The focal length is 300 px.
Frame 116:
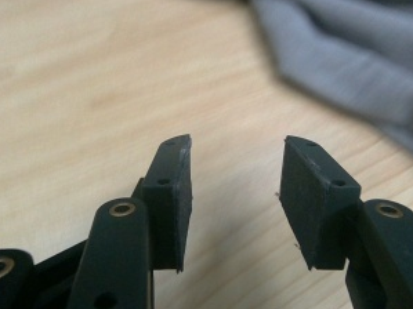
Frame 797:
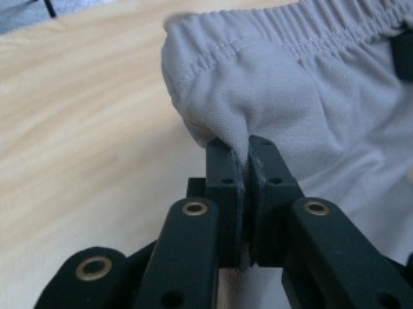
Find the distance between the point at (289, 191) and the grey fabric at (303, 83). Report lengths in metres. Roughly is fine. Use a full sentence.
As the crow flies, the point at (289, 191) to the grey fabric at (303, 83) is 0.06 meters.
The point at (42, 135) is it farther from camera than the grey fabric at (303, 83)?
Yes.
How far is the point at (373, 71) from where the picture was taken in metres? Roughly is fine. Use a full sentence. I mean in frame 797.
The point at (373, 71) has a depth from the camera of 0.14 meters.
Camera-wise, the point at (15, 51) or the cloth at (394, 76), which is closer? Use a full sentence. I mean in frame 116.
The nearer to the camera, of the point at (15, 51) and the cloth at (394, 76), is the cloth at (394, 76).
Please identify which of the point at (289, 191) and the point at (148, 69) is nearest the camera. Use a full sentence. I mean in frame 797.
From the camera's viewpoint, the closer of the point at (289, 191) and the point at (148, 69) is the point at (289, 191).
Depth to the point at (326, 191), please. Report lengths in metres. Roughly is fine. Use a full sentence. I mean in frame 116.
The image puts the point at (326, 191) at a depth of 0.07 meters.
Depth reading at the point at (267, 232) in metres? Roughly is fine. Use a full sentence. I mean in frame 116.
The depth of the point at (267, 232) is 0.13 meters.
